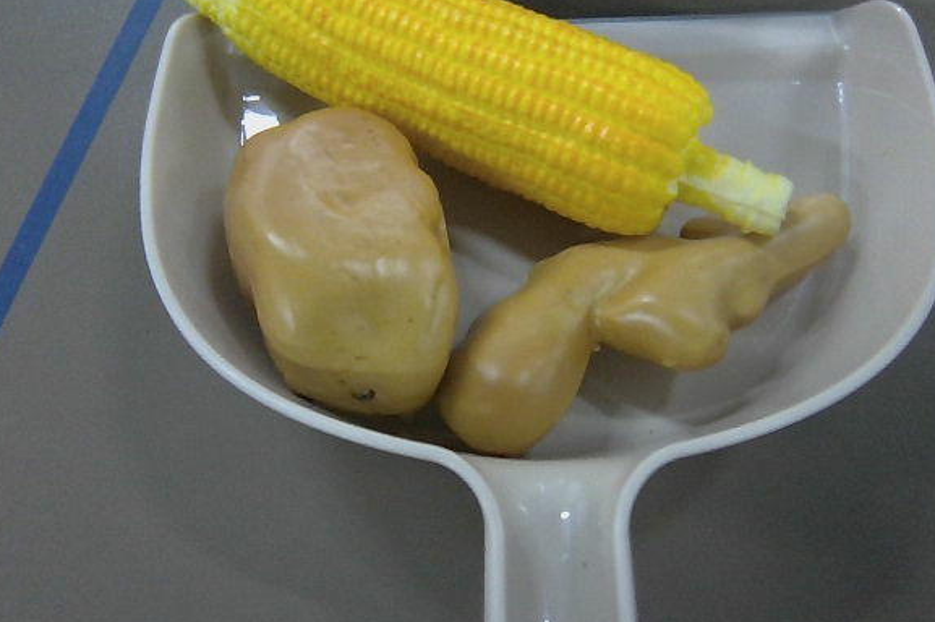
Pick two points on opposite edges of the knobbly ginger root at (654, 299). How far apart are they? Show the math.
Physical span ≈ 13.3 cm
Edge pixels: (437, 402), (846, 209)
Span in pixels = √((846 − 437)² + (402 − 209)²) = 452 px
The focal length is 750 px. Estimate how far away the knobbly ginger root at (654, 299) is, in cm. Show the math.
Distance from the camera = focal length × physical span ÷ span in pixels = 750 × 13.3 ÷ 452 = 22.1 cm
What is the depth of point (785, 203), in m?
0.210
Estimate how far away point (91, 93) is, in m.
0.280
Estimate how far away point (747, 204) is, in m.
0.211
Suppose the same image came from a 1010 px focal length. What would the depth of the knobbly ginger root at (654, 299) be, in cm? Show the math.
Distance from the camera = focal length × physical span ÷ span in pixels = 1010 × 13.3 ÷ 452 = 29.7 cm
